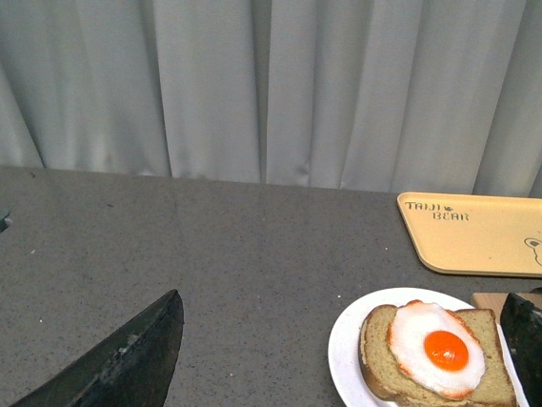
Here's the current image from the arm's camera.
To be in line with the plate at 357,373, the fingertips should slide 4.2 centimeters to the right.
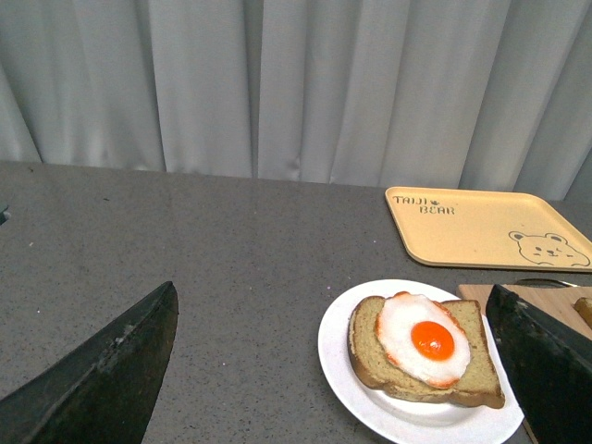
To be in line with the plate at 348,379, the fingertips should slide 4.0 centimeters to the right.
